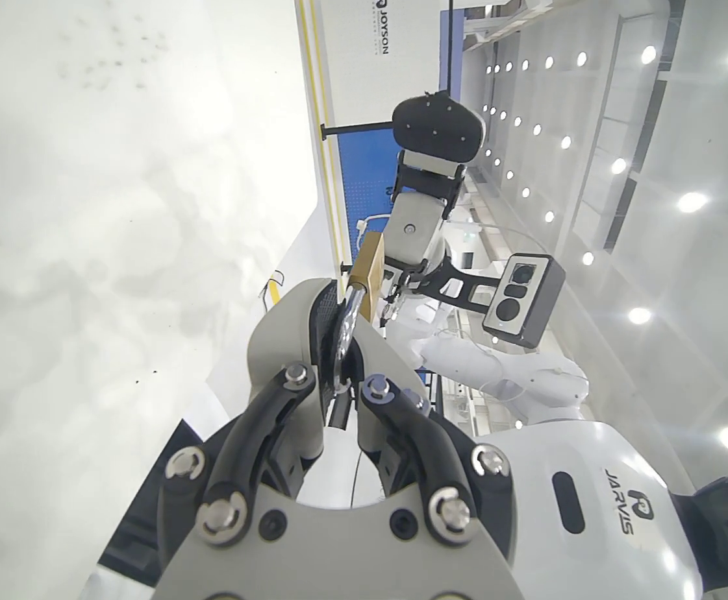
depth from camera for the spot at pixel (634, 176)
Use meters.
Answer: Looks like 5.80 m.
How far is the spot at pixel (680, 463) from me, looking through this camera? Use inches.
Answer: It's about 191 in away.
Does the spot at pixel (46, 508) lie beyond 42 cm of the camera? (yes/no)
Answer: No.
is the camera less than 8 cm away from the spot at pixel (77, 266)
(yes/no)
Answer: No.
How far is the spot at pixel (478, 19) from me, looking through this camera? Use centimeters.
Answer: 748 cm.
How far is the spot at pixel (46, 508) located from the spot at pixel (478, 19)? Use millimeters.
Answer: Estimated: 10485 mm.
